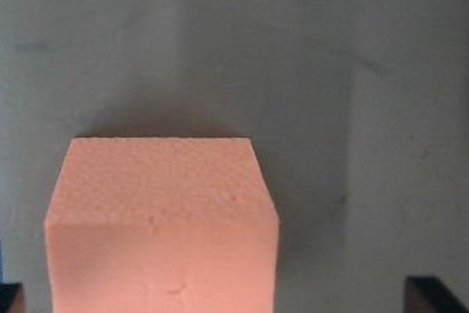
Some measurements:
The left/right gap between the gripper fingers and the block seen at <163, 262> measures 12 mm to the left.
